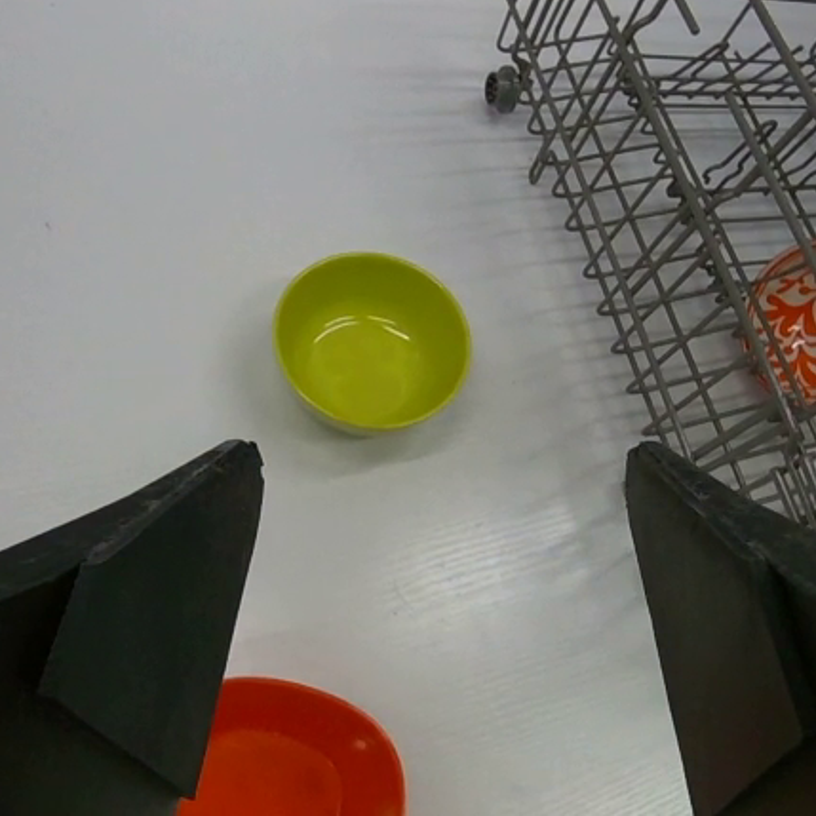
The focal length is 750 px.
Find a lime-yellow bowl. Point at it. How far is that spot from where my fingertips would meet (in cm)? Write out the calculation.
Where the fingertips would meet: pixel (446, 451), depth ≈ 14.9 cm
Lime-yellow bowl: pixel (369, 331), depth ≈ 47.0 cm
Ahead = object depth − fingertip depth = 47.0 − 14.9 = 32.1 cm
Right of the fingertips ≈ -6.1 cm
Down from the fingertips ≈ -4.0 cm
Total distance = √(ahead² + right² + down²) = √(32.1² + (-6.1)² + (-4.0)²) = 32.9 cm
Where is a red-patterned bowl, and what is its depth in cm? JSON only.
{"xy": [809, 349], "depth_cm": 53.8}
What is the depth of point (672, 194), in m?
0.59
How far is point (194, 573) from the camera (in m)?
0.11
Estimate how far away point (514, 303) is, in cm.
52.2
